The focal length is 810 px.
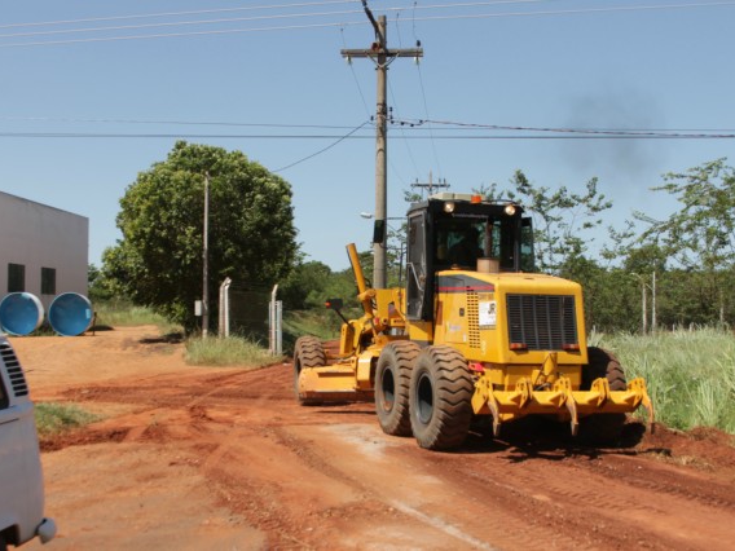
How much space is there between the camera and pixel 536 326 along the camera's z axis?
9.92 metres

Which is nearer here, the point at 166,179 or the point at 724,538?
the point at 724,538

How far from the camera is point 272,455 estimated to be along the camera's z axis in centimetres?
964

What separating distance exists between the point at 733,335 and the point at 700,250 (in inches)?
165

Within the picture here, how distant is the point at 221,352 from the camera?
24158 millimetres

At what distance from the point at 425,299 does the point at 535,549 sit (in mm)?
5643

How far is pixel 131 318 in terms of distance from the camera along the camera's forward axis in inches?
1756

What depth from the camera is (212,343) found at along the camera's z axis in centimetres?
2505

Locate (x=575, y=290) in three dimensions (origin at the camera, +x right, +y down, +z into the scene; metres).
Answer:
(2.61, 0.19, 10.21)

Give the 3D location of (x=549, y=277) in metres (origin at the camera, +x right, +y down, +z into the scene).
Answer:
(2.39, 0.03, 10.69)

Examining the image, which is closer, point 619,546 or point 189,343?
point 619,546

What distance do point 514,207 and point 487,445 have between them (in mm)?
3400

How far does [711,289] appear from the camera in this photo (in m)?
23.0

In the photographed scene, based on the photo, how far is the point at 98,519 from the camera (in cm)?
696

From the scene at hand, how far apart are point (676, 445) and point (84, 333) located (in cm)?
2694

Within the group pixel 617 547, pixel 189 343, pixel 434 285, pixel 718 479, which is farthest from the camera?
pixel 189 343

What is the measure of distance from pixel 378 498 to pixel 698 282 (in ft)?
59.9

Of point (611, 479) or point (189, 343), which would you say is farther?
point (189, 343)

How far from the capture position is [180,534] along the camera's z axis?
21.2ft

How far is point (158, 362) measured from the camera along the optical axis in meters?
24.5

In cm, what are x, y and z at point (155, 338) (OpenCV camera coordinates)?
(-788, 234, 3021)

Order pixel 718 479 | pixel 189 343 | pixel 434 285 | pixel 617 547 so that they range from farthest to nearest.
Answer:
pixel 189 343 → pixel 434 285 → pixel 718 479 → pixel 617 547

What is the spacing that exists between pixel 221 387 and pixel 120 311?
35.8 m
